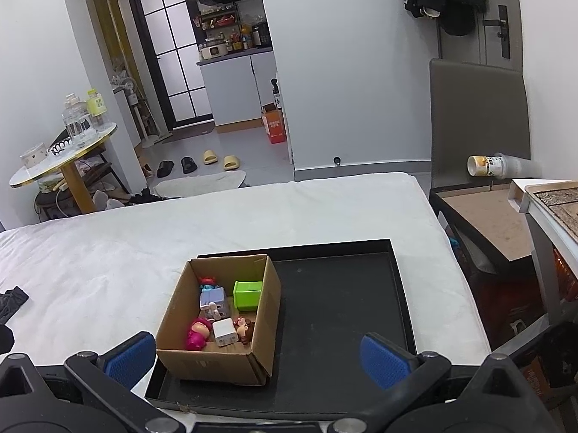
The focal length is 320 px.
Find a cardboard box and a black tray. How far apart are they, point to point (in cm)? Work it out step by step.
Cardboard box: pixel (242, 364), depth ≈ 42.4 cm
Black tray: pixel (318, 380), depth ≈ 46.6 cm
Difference across the image ≈ 12.3 cm
Depth difference = 46.6 − 42.4 = 4.2 cm
Straight-line distance = √(difference across the image² + depth difference²) = √(12.3² + 4.2²) = 13.0 cm
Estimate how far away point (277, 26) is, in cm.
144.0
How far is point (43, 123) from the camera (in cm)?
175.3
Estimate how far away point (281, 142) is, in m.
2.570
